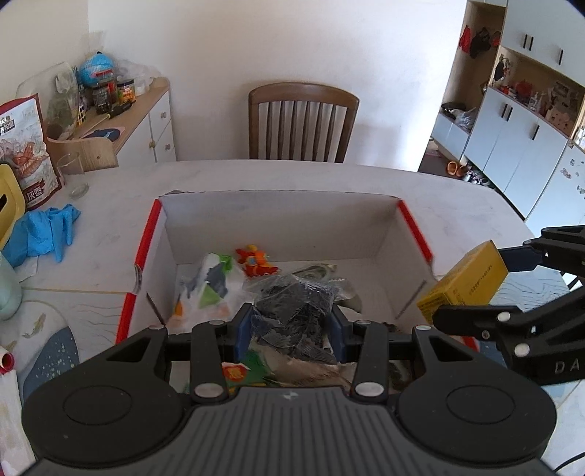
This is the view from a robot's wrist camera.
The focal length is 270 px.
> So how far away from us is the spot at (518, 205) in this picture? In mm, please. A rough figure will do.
1684 millimetres.
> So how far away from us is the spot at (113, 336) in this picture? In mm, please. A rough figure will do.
254 millimetres.
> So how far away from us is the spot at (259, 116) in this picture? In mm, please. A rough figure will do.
1008 millimetres.
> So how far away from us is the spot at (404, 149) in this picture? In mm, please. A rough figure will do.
1317 millimetres.
